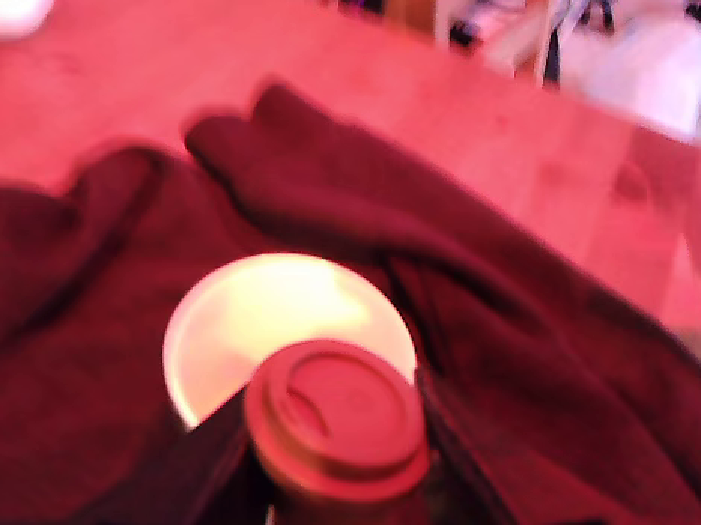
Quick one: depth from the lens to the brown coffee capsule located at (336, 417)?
It's about 9.9 centimeters away.

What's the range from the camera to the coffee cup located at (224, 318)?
About 24.6 centimeters.

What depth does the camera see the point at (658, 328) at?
I'd estimate 34.2 centimeters.

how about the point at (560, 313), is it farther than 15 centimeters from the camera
Yes

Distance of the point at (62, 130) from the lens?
39.8 centimeters from the camera.

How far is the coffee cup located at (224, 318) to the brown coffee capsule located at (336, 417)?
The distance is about 15.4 centimeters.

